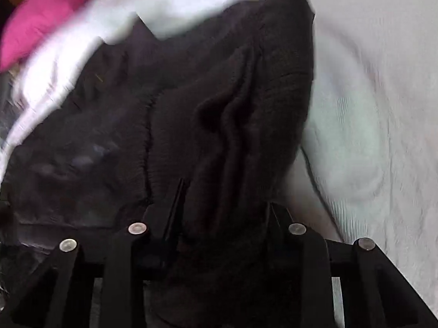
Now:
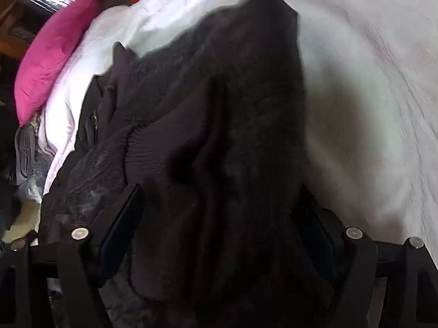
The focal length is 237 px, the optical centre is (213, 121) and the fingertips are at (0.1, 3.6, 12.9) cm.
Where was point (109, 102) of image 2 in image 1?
[118, 67]
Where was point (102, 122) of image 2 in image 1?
[107, 84]
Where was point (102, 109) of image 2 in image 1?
[108, 72]
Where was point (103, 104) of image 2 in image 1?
[110, 68]
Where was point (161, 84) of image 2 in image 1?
[182, 58]
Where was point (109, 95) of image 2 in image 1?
[120, 61]
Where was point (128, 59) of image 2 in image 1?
[146, 33]
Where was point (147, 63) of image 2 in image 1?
[166, 39]
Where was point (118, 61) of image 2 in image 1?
[136, 32]
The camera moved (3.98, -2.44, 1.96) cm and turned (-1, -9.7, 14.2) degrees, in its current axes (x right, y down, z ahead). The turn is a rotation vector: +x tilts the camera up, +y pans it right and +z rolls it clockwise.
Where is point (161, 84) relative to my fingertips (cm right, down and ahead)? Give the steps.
In image 1: (182, 58)
Lens distortion: small
Without the rotation = (182, 58) rotated by (1, 9.7, -14.2) degrees = (207, 59)
Disparity in x = 207 - 161 = 46 px
Pixels from centre = 207 - 213 = -6 px
Depth = (focal length * move right - pixels from centre * move ahead) / disparity = (237 * 3.98 - (-6) * 1.96) / 46 = (943.26 - (-11.76)) / 46 = 955.02 / 46 = 20.8 cm
Right of the camera = (x - centre x) * depth / focal length = (161 - 213) * 20.8 / 237 = -4.6 cm
Down from the camera = (y - centre y) * depth / focal length = (84 - 121) * 20.8 / 237 = -3.2 cm
From the fingertips = (right, down, depth) - fingertips = (-4.6, -3.2, 20.8) - (0.1, 3.6, 12.9) = (-4.7, -6.8, 7.9) cm
Between the fingers? no
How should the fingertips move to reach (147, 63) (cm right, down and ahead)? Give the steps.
In image 1: (166, 39)
Lens distortion: small
Without the rotation = (166, 39) rotated by (1, 9.7, -14.2) degrees = (187, 45)
Disparity in x = 187 - 147 = 40 px
Pixels from centre = 187 - 213 = -26 px
Depth = (focal length * move right - pixels from centre * move ahead) / disparity = (237 * 3.98 - (-26) * 1.96) / 40 = (943.26 - (-50.96)) / 40 = 994.22 / 40 = 24.9 cm
Right of the camera ≈ -7.3 cm
Down from the camera ≈ -6.4 cm
From the fingertips = (right, down, depth) - fingertips = (-7.3, -6.4, 24.9) - (0.1, 3.6, 12.9) = (-7.4, -10.0, 12.0) cm
Between the fingers? no
